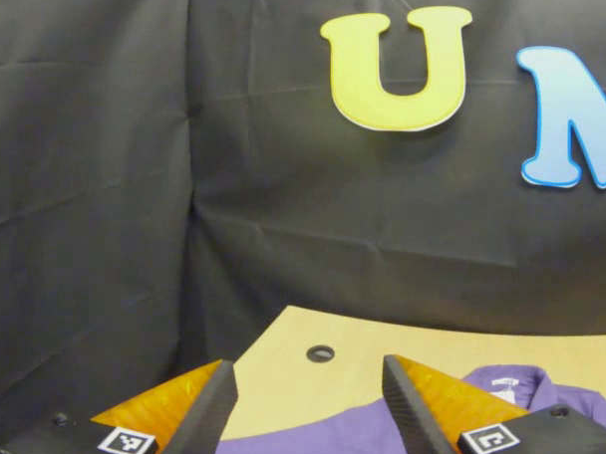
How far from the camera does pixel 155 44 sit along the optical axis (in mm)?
873

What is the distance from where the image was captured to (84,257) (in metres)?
0.737

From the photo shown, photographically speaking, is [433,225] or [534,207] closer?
[534,207]

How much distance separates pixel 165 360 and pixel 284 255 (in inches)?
25.76

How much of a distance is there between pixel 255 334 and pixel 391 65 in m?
1.039

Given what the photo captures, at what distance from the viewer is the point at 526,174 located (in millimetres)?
531

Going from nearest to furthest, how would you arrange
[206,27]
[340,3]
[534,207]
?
[534,207], [340,3], [206,27]

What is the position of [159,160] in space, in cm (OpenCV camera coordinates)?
(-49.0, -25.3, 98.9)

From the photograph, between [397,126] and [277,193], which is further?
[277,193]

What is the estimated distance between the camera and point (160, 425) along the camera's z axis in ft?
0.268

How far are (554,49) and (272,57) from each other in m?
0.748

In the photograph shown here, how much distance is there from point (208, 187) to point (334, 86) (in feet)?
1.820

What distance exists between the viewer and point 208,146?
99.2 cm

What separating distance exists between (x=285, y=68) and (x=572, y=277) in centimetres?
95.0

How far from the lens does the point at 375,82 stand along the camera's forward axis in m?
0.669

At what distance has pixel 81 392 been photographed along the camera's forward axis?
63.6 centimetres

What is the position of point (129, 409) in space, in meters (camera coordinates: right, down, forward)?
(-0.066, 0.079, 0.088)

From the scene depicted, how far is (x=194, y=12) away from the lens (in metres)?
0.911

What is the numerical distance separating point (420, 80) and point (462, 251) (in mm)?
451

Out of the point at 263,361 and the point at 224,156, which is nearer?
the point at 263,361

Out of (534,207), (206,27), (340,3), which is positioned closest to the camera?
(534,207)

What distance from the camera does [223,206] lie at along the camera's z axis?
100.2 cm

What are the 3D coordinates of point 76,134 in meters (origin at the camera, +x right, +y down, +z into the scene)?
(-0.632, -0.283, 0.685)
